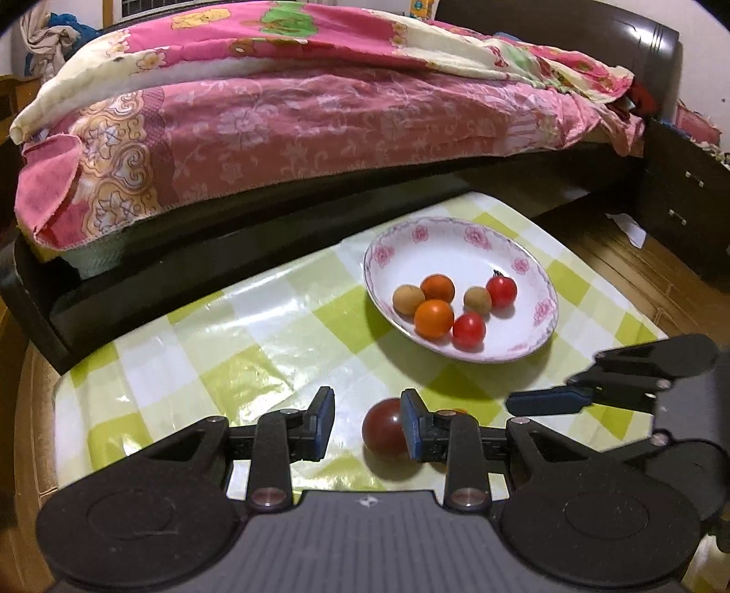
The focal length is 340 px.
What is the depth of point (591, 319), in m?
0.309
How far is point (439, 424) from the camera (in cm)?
10.5
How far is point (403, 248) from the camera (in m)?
0.330
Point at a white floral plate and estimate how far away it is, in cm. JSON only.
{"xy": [414, 250], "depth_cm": 33.6}
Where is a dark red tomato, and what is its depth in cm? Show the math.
Position in the image: (470, 330)
Edges: (451, 330), (486, 330)
Apparent span = 486 − 451 = 35 px
True span ≈ 2.8 cm
Depth = focal length × true span / apparent span = 340 × 2.8 / 35 = 27.2 cm
